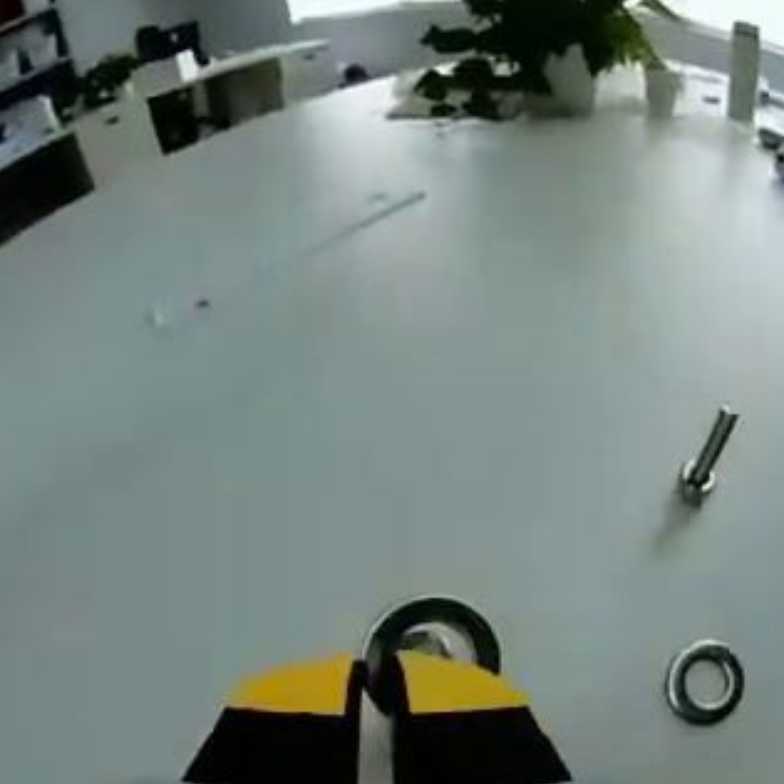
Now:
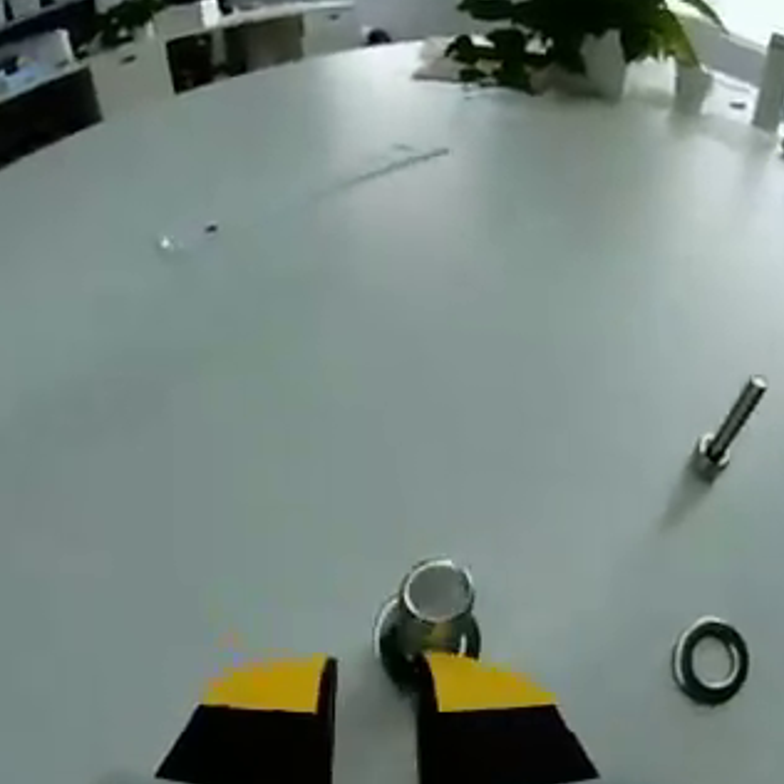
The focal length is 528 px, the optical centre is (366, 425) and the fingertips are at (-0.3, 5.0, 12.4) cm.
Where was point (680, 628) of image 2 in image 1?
[673, 653]
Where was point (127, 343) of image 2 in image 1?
[132, 421]
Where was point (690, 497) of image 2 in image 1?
[678, 523]
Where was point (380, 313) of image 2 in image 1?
[369, 371]
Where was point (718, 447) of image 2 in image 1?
[701, 473]
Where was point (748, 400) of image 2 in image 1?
[722, 428]
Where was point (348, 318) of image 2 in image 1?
[339, 379]
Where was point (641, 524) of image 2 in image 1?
[629, 554]
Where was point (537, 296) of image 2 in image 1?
[519, 336]
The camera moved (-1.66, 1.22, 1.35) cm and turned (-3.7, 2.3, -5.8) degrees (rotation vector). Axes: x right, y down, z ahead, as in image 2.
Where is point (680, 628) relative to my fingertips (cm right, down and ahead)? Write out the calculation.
In image 1: (673, 653)
Lens distortion: too large to triangulate
Depth by eye ≈ 17.0 cm
Right of the camera ≈ 12.4 cm
Down from the camera ≈ 8.0 cm
Offset = (right, down, depth) - fingertips = (12.4, 8.0, 17.0) - (-0.3, 5.0, 12.4) = (12.7, 3.0, 4.6) cm
Is that point where the fingertips would close? no
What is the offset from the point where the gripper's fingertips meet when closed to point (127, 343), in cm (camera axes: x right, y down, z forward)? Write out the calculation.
In image 1: (132, 421)
Lens distortion: too large to triangulate
Depth by eye ≈ 29.6 cm
Right of the camera ≈ -14.6 cm
Down from the camera ≈ -5.0 cm
Offset = (right, down, depth) - fingertips = (-14.6, -5.0, 29.6) - (-0.3, 5.0, 12.4) = (-14.3, -10.0, 17.2) cm
Is that point where the fingertips would close? no
